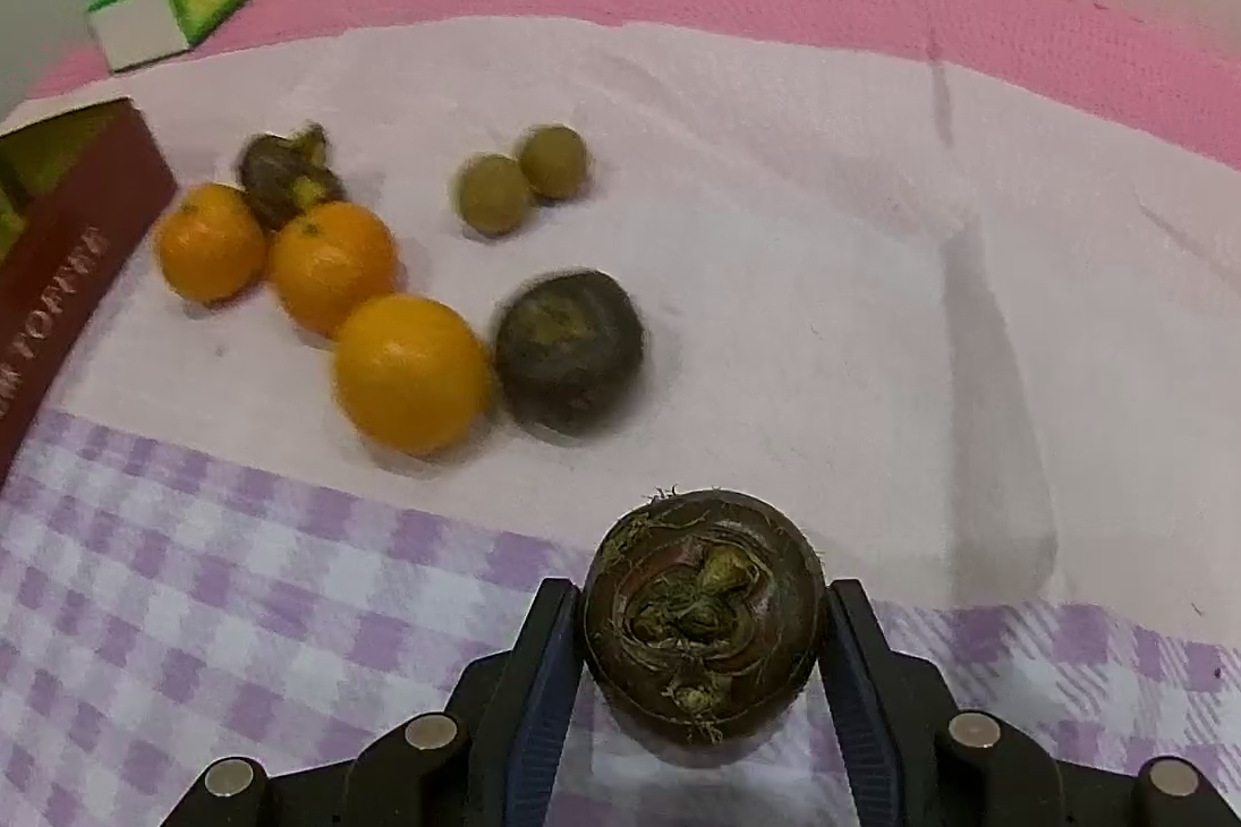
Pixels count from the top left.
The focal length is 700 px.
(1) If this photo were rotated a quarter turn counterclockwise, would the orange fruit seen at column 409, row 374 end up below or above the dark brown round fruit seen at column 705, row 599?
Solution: Below.
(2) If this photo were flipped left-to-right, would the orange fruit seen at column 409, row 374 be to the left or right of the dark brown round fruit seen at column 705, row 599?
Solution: Right.
